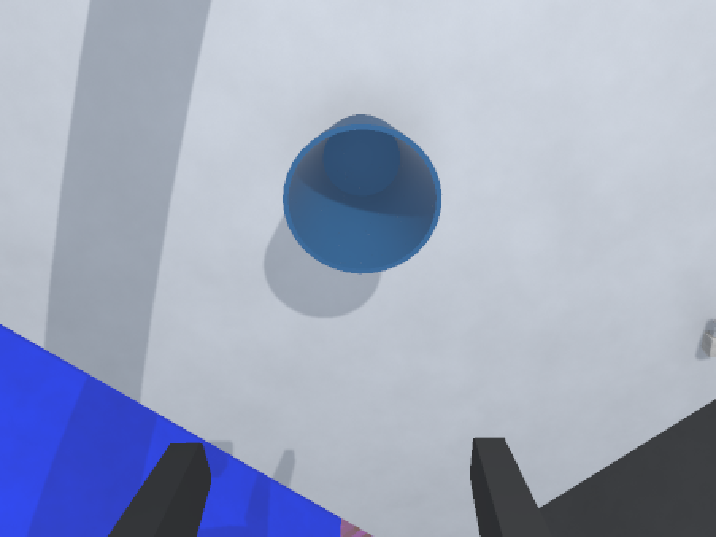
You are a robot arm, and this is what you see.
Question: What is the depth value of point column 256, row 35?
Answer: 31 centimetres

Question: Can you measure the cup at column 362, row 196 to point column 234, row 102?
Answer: 11 centimetres

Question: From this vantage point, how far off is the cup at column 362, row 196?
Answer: 36 centimetres

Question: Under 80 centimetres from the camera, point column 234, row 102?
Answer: yes

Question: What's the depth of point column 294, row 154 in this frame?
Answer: 35 centimetres

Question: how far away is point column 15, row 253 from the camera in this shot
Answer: 39 centimetres

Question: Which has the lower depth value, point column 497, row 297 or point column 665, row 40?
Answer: point column 665, row 40

